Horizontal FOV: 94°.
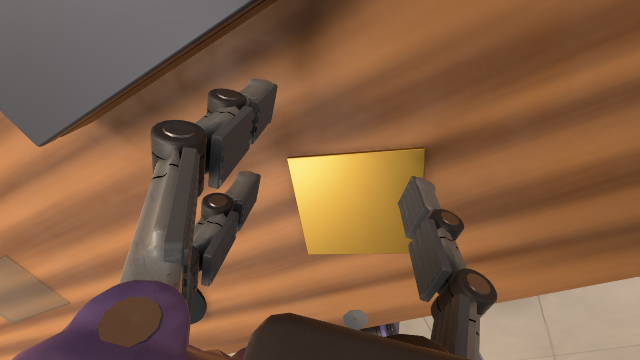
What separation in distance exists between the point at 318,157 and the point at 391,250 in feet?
0.32

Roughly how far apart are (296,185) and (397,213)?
0.245 feet

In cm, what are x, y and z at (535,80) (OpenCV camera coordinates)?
(11.6, -5.3, 16.1)

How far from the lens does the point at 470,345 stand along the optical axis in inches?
3.39

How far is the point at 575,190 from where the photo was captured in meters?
0.19

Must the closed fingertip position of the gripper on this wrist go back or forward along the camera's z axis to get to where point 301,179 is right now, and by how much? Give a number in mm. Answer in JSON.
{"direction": "forward", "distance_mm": 55}

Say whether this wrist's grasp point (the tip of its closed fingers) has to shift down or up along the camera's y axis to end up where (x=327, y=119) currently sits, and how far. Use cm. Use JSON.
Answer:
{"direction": "up", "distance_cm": 4.1}

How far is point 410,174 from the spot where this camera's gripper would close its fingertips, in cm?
6.7

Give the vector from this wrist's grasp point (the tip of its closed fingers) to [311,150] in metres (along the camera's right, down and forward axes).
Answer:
(-0.013, -0.023, 0.045)

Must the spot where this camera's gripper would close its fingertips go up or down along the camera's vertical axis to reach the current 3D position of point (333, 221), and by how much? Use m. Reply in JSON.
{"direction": "down", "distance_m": 0.028}

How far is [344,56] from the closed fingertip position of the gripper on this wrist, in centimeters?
7.3

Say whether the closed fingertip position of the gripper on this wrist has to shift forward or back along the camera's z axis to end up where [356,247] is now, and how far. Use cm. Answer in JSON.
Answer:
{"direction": "forward", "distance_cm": 8.2}

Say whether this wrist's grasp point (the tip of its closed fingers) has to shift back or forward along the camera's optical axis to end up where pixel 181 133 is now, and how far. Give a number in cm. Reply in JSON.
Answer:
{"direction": "back", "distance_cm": 7.0}

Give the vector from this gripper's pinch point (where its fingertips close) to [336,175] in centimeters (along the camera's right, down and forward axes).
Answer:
(0.4, -0.6, 4.9)

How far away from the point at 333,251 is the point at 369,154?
0.299ft

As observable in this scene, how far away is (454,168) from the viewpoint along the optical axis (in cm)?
19.3

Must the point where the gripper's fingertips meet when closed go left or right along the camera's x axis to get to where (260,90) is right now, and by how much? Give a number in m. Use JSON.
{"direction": "left", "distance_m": 0.033}

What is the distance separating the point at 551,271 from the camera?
0.749ft

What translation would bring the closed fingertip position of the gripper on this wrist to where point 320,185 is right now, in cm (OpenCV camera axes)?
(-0.7, 0.1, 5.5)

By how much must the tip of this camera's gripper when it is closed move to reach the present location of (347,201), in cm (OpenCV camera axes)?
(1.2, 1.2, 6.0)
